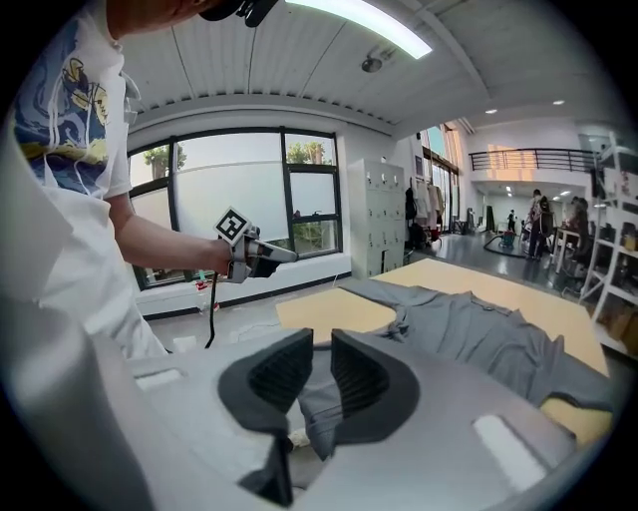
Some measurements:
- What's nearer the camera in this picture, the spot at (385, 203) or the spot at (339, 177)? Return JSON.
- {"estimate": "spot at (385, 203)"}
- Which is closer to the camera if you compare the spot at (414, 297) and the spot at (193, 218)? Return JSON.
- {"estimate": "spot at (414, 297)"}
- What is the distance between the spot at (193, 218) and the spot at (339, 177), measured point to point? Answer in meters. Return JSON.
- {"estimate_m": 2.41}
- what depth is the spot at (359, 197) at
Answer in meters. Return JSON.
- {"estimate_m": 2.08}
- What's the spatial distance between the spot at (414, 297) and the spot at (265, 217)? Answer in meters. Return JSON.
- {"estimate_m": 2.18}
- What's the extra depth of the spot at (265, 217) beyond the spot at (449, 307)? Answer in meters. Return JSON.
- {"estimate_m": 1.79}
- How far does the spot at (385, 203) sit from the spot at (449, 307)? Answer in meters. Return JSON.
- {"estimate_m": 2.06}
